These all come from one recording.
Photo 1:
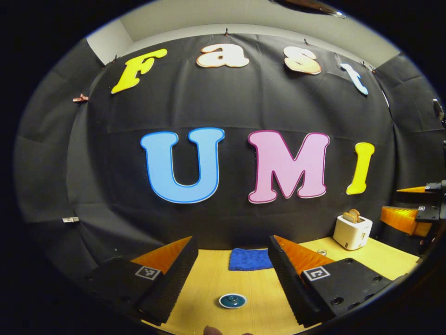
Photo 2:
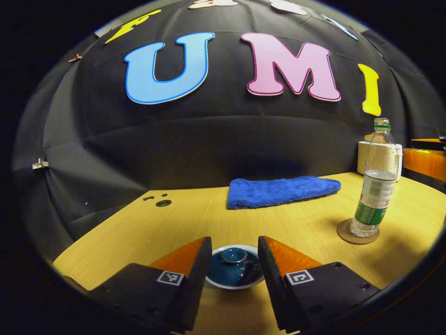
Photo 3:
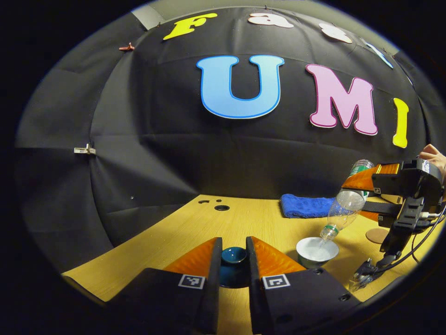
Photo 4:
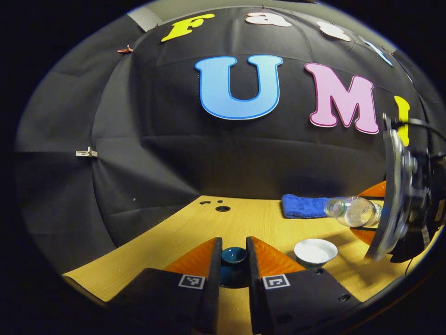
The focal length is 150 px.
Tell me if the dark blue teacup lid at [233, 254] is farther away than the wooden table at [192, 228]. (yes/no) no
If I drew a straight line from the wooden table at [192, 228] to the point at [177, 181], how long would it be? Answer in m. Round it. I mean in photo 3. 0.34 metres
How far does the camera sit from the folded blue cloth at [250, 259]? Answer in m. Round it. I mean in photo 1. 0.53 metres
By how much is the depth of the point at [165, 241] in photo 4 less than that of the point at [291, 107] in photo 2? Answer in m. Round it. 0.12 metres
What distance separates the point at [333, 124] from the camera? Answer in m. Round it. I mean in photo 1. 0.49 metres
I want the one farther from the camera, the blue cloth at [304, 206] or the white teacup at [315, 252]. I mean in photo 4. the blue cloth
